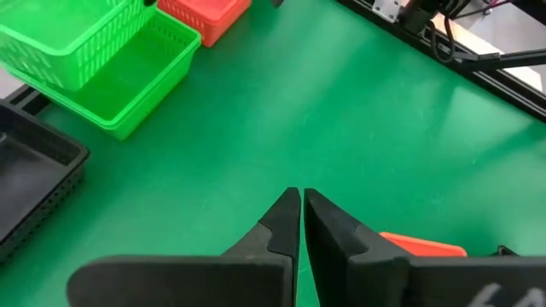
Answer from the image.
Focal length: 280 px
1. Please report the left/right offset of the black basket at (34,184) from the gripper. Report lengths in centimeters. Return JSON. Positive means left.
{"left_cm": 24.0}
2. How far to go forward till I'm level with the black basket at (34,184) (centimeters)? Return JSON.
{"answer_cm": 13.7}
